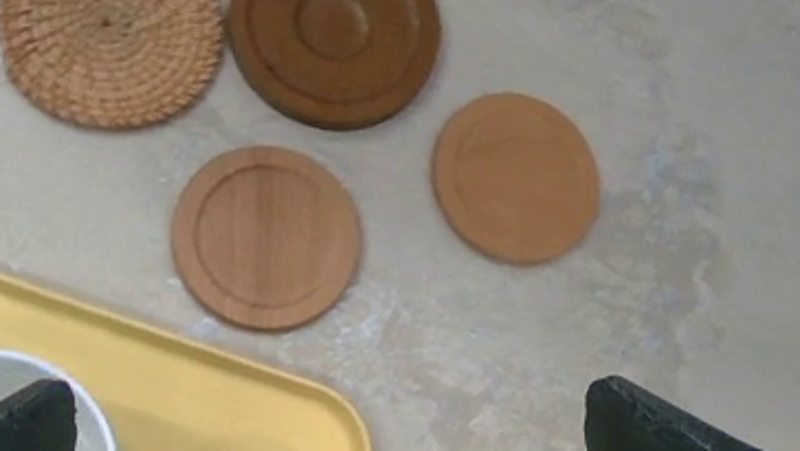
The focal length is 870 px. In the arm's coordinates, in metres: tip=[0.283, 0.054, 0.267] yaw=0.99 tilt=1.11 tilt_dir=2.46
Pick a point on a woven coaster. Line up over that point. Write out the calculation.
Woven coaster: at (108, 16)
Spot straight below the gripper: (228, 449)
Gap right in the picture ≈ -0.063 m
Gap up in the picture ≈ 0.205 m
Picture right, in the arm's axes = (cos(yaw), sin(yaw)) = (cos(0.99), sin(0.99)) = (0.549, 0.836)
Picture up, in the arm's axes = (-sin(yaw), cos(yaw)) = (-0.836, 0.549)
Move = gap right * picture right + gap up * picture up = -0.063 * (0.549, 0.836) + 0.205 * (-0.836, 0.549) = (-0.206, 0.060) m
Goal = tip + move = (0.283, 0.054) + (-0.206, 0.060) = (0.077, 0.114) m
Length of the move = sqrt((-0.206)^2 + 0.060^2) = 0.215 m
Lined up already (within 0.02 m)? 0.215 >= 0.02, so no
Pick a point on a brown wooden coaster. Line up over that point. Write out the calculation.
Brown wooden coaster: at (332, 14)
Spot straight below the gripper: (228, 449)
Gap right in the picture ≈ 0.047 m
Gap up in the picture ≈ 0.218 m
Picture right, in the arm's axes = (cos(yaw), sin(yaw)) = (cos(0.99), sin(0.99)) = (0.549, 0.836)
Picture up, in the arm's axes = (-sin(yaw), cos(yaw)) = (-0.836, 0.549)
Move = gap right * picture right + gap up * picture up = 0.047 * (0.549, 0.836) + 0.218 * (-0.836, 0.549) = (-0.156, 0.159) m
Goal = tip + move = (0.283, 0.054) + (-0.156, 0.159) = (0.127, 0.213) m
Length of the move = sqrt((-0.156)^2 + 0.159^2) = 0.223 m
Lined up already (within 0.02 m)? 0.223 >= 0.02, so no
